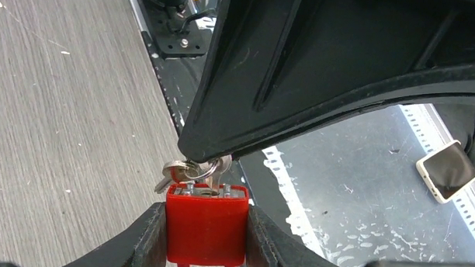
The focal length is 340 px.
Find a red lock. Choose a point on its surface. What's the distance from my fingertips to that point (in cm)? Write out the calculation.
Where the fingertips would meet: at (203, 212), depth ≈ 14.9 cm
Red lock: at (206, 214), depth ≈ 13.1 cm
Forward = object depth - fingertip depth = 13.1 - 14.9 = -1.8 cm
Right of the fingertips ≈ 0.2 cm
Down from the fingertips ≈ -0.1 cm
Straight-line distance = √(forward² + right² + down²) = √((-1.8)² + 0.2² + (-0.1)²) = 1.8 cm
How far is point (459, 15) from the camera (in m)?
0.084
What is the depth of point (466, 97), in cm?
10.1
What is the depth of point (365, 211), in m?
0.467
